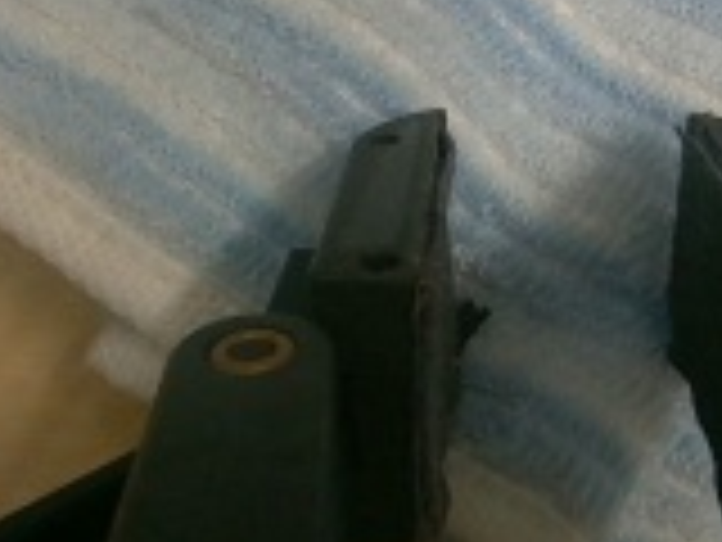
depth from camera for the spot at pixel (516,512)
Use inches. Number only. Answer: 4.1
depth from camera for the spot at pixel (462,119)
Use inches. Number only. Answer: 4.5
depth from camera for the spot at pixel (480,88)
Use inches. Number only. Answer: 4.5
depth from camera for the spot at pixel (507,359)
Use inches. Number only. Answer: 4.3
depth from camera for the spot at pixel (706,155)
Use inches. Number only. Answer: 3.7
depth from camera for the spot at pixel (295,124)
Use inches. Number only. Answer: 4.2
